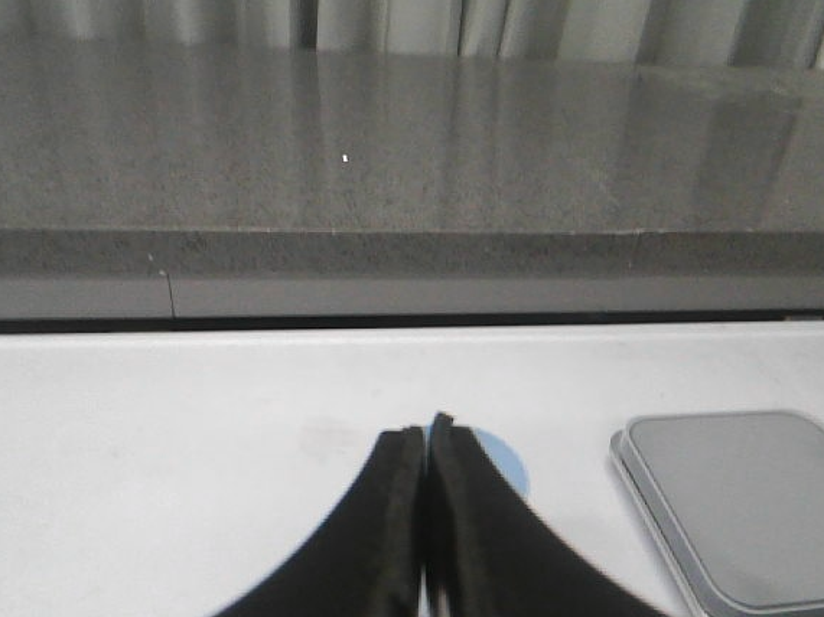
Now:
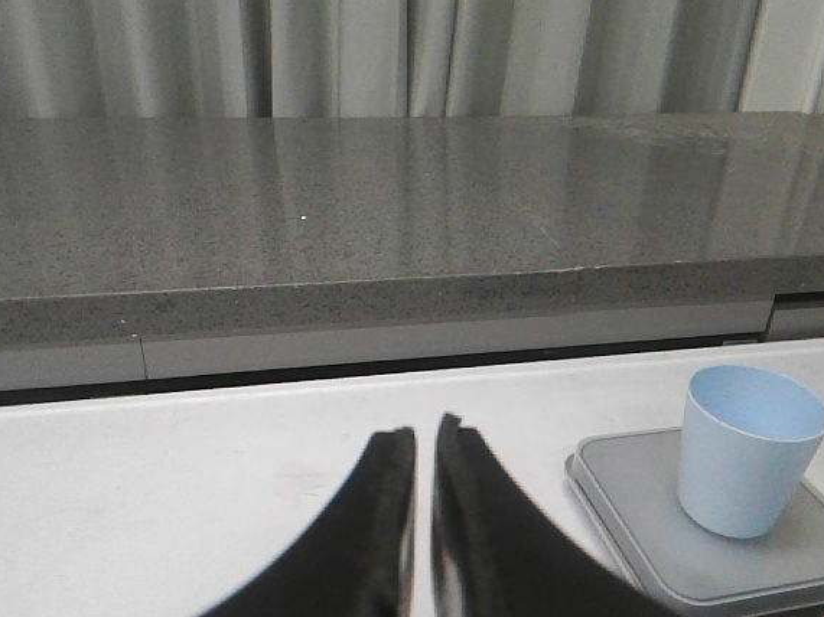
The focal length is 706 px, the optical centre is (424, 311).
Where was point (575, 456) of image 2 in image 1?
[622, 434]
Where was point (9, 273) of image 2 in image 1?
[35, 198]
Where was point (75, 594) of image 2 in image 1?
[89, 542]
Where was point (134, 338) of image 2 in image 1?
[162, 274]
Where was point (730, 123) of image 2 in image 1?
[806, 81]
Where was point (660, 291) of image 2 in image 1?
[724, 260]
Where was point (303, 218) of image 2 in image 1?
[344, 159]
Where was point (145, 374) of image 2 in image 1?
[172, 311]
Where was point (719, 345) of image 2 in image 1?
[782, 320]
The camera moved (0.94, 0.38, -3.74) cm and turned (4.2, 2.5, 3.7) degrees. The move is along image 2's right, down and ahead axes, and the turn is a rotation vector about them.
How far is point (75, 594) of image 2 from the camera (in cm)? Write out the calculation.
In image 1: (89, 542)
Lens distortion: small
Corrected for the turn = (89, 542) rotated by (-4.2, -2.5, -3.7) degrees = (58, 630)
Parallax in y = 630 − 594 = 36 px
Pixels from centre = 630 − 311 = 319 px
Depth = (focal length × move down − pixels from centre × move ahead) ÷ parallax = (706 × 0.38 − 319 × (-3.74)) ÷ 36 = (268.28 − (-1193.06)) ÷ 36 = 1461.34 ÷ 36 = 40.6 cm
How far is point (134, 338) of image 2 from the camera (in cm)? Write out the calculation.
In image 1: (162, 274)
Lens distortion: small
Corrected for the turn = (162, 274) rotated by (-4.2, -2.5, -3.7) degrees = (126, 344)
Parallax in x = 126 − 134 = -8 px, too small to triangulate
Estimated depth ≈ 57.2 cm
